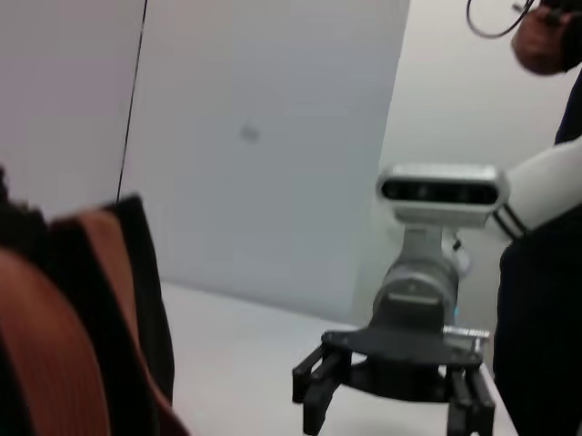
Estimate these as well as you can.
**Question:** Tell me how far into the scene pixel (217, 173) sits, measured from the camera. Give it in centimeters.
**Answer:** It's 89 cm away.

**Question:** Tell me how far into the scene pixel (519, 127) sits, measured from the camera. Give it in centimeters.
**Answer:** It's 177 cm away.

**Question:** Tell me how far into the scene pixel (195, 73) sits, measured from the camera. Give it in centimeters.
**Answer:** It's 88 cm away.

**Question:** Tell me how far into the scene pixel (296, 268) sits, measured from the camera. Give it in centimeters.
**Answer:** It's 89 cm away.

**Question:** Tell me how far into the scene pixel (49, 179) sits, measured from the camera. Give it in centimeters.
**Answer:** It's 76 cm away.

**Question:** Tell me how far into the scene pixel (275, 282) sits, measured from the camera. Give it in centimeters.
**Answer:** It's 89 cm away.

